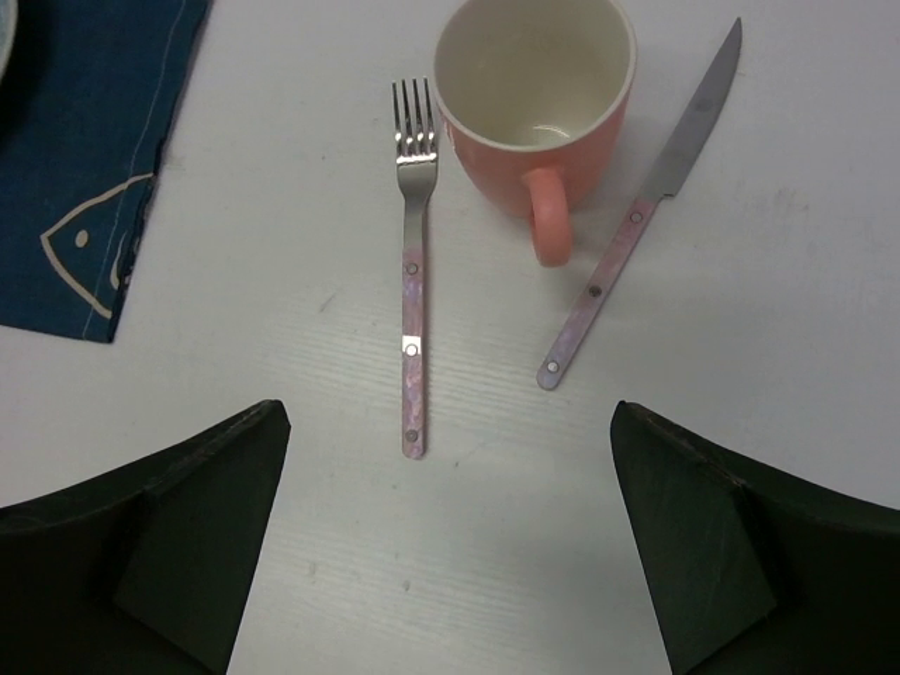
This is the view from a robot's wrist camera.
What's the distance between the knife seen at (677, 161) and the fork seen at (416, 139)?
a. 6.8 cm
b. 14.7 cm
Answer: b. 14.7 cm
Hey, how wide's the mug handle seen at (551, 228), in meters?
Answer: 0.015 m
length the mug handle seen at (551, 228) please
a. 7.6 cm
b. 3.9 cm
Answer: b. 3.9 cm
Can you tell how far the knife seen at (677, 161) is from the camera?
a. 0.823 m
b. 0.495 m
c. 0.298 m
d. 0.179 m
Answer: c. 0.298 m
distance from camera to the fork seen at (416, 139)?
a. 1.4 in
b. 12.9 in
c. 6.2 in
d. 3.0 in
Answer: b. 12.9 in
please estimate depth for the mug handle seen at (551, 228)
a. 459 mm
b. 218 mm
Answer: b. 218 mm
